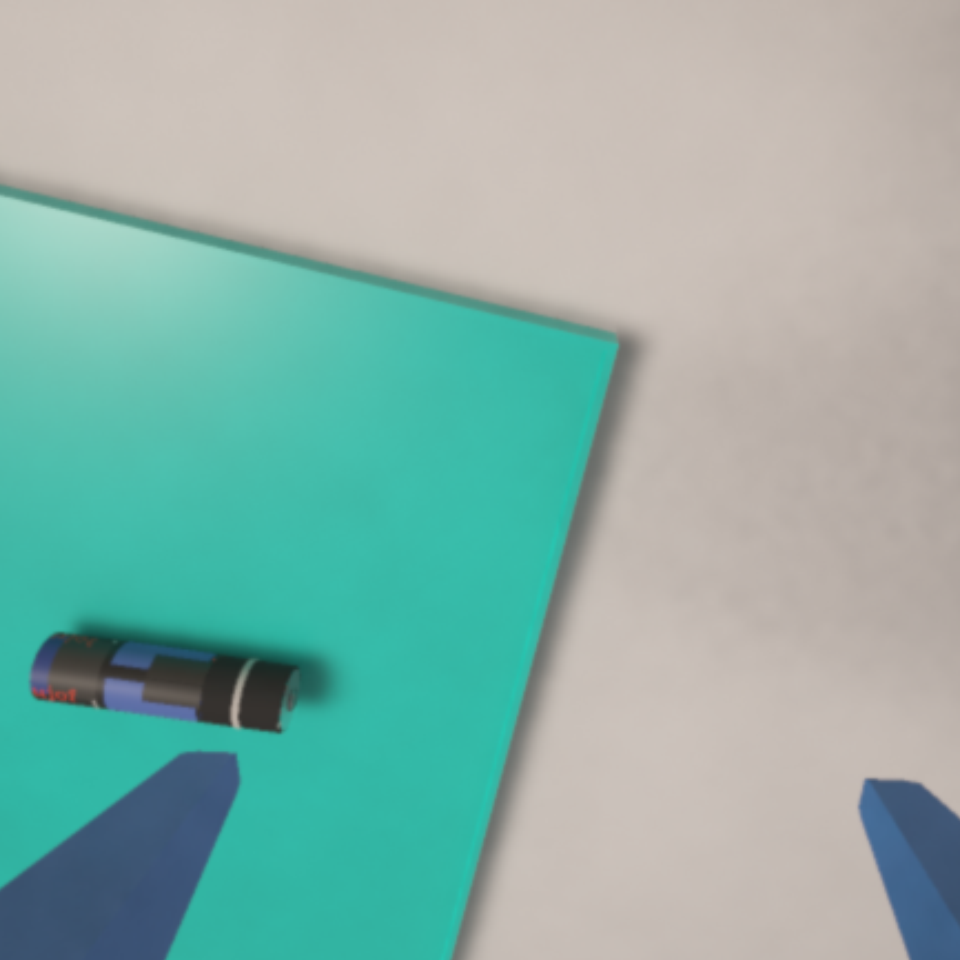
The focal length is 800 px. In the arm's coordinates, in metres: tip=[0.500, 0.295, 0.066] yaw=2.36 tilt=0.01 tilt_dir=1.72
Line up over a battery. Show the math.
Battery: pixel (165, 681)
Going straight down, the gripper lands at: (556, 477)
Error right in the image ≈ -0.100 m
Error up in the image ≈ -0.054 m
Image right, in the arm's axes = (cos(yaw), sin(yaw)) = (cos(2.36), sin(2.36)) = (-0.710, 0.704)
Image up, in the arm's axes = (-sin(yaw), cos(yaw)) = (-0.704, -0.710)
Move = error right · image right + error up · image up = -0.100 · (-0.710, 0.704) + (-0.054) · (-0.704, -0.710) = (0.109, -0.032) m
New position = tip + move = (0.500, 0.295) + (0.109, -0.032) = (0.609, 0.263) m
Length of the move = √(0.109² + (-0.032)²) = 0.114 m
Lined up to begin with (within 0.02 m)? 0.114 ≥ 0.02, so no
